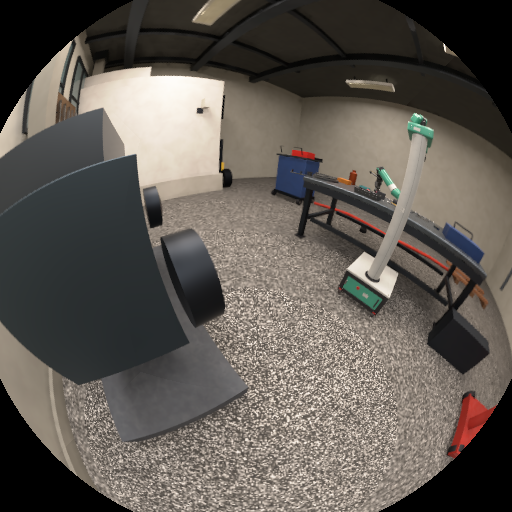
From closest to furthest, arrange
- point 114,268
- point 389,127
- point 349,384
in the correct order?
point 114,268, point 349,384, point 389,127

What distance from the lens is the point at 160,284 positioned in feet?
1.072

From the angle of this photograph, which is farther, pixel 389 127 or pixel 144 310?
pixel 389 127

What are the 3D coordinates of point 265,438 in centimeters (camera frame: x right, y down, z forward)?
(5.0, 96.8, 53.2)

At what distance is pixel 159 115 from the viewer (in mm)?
2332

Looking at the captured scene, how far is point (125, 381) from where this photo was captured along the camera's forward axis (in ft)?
1.783

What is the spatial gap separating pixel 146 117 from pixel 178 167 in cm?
147.4

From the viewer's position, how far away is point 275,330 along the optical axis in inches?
45.45

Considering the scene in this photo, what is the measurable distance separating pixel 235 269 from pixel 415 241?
441.7cm

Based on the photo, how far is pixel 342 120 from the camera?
15.263 ft

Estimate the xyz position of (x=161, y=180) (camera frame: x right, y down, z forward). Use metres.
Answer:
(-2.149, -1.717, 3.220)

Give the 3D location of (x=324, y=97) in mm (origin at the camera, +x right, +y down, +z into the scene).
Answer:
(2911, -6737, 4615)

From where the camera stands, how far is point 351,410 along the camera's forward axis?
625 mm

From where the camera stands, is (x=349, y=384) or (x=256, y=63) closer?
(x=349, y=384)

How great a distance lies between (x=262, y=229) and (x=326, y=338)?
1749 mm

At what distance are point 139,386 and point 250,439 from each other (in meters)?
0.643

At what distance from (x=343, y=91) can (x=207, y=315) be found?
771.8 centimetres

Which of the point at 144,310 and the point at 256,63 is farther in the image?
the point at 256,63

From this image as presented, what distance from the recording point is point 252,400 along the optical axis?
0.730 meters

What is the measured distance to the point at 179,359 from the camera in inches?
29.17

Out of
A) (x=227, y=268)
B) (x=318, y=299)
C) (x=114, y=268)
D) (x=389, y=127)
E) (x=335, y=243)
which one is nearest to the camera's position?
(x=114, y=268)

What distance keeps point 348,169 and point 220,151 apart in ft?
16.069

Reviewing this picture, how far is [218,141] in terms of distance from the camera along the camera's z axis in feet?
11.606
